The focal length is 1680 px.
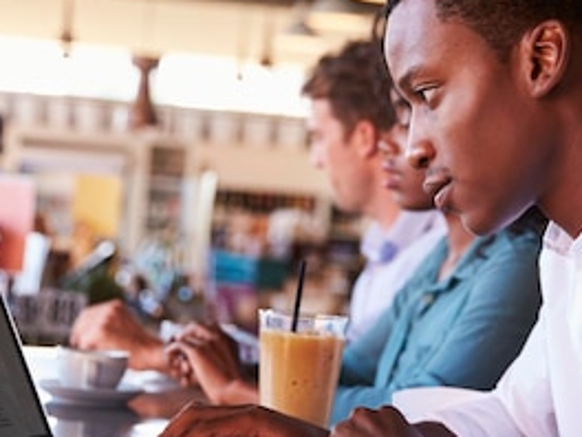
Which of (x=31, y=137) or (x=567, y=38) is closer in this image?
(x=567, y=38)

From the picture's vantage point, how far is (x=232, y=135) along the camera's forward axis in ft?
53.6

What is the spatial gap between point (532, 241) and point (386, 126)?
4.63 ft

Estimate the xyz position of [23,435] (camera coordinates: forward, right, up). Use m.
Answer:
(2.06, -0.33, -0.26)

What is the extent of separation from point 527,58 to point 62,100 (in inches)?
560

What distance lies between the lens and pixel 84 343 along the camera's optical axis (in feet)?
10.8

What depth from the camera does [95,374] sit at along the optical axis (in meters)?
2.70

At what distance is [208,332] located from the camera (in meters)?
2.94

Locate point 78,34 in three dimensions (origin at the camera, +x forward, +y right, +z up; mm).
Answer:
(16200, -2028, 1756)

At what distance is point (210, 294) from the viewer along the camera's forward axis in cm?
914

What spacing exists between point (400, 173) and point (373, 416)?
1.43m

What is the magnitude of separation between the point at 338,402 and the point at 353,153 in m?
1.39

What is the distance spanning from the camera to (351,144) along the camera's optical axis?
14.0 feet

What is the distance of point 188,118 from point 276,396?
13.9m

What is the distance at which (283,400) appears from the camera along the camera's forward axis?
239cm

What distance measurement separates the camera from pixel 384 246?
4232 mm

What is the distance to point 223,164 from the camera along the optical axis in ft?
53.8

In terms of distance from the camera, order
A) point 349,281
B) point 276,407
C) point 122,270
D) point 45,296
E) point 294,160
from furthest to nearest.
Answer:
1. point 294,160
2. point 349,281
3. point 122,270
4. point 45,296
5. point 276,407

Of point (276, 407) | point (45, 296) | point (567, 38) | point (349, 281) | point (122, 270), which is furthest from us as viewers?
point (349, 281)

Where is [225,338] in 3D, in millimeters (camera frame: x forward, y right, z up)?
(2935, -113, -209)

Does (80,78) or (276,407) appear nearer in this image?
(276,407)

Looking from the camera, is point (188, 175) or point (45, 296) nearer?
point (45, 296)

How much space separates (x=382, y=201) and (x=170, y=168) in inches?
462
